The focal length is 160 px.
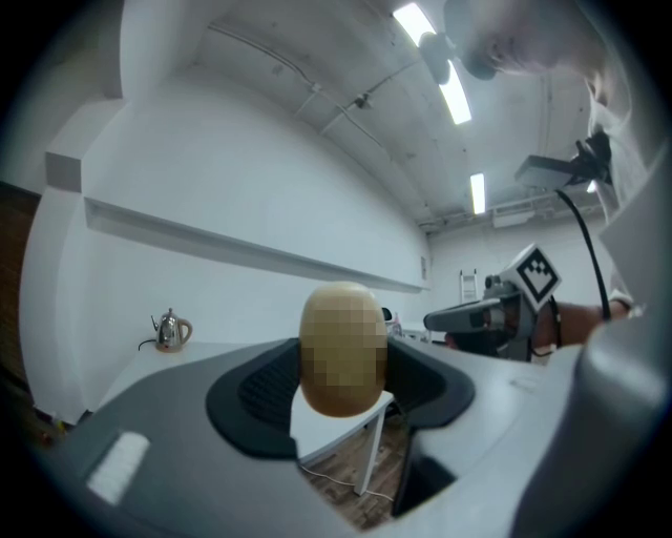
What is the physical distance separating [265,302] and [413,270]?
2.695 meters

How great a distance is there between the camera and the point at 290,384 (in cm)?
7.5

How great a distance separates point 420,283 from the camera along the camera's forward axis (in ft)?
10.303

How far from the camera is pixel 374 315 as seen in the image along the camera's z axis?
8.6 centimetres

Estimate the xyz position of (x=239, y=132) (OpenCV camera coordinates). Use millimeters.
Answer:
(-790, -1044, 922)

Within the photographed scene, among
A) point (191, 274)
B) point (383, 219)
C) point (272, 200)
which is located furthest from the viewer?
point (383, 219)

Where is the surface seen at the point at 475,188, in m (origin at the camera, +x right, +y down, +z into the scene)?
(2.100, -1.163, 1.863)

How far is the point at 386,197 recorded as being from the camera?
2535mm

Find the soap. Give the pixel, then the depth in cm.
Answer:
(341,350), 7.9 cm

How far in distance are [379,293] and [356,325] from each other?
2.245m

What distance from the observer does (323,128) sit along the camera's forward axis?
1.514 meters

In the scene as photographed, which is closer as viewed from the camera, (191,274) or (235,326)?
(191,274)

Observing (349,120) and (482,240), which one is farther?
(482,240)

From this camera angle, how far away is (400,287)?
2.736m

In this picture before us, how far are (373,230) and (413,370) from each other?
2.086 metres

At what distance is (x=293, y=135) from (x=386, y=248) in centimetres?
183.6

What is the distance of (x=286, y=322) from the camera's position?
3.983 ft

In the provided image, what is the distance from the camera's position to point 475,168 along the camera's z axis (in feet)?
6.595
